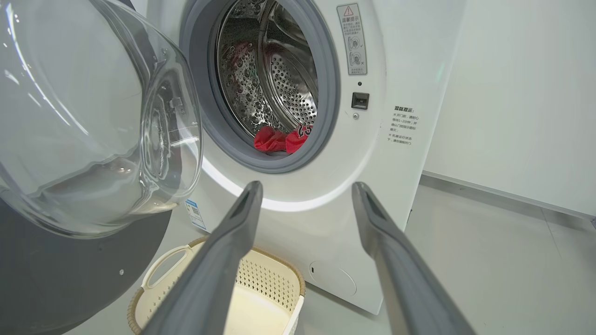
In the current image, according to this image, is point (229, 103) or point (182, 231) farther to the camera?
point (182, 231)

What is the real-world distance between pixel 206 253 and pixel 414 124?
277mm

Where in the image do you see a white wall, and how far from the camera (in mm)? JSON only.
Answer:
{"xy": [525, 92], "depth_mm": 626}

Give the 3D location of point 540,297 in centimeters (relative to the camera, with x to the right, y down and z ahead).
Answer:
(59.9, 27.9, 52.3)

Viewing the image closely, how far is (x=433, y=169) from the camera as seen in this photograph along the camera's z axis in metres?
0.856

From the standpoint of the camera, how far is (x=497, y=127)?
699 mm

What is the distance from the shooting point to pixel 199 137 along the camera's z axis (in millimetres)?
357

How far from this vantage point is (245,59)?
0.689 m

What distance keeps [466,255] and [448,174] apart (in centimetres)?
32.5

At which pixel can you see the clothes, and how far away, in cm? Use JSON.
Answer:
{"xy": [280, 139], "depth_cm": 51.7}

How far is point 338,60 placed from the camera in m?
0.298

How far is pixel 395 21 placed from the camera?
0.236 metres

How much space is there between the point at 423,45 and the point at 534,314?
66.5 cm

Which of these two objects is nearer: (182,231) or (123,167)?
(123,167)

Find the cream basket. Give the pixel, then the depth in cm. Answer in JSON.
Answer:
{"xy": [270, 279], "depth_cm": 51.5}

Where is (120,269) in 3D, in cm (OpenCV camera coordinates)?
(-23.3, 11.1, 28.9)

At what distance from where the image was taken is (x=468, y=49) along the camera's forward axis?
0.654 metres

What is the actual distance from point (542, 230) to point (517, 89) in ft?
1.535

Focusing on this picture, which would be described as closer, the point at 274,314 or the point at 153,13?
the point at 153,13

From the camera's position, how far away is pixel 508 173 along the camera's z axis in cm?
73.7
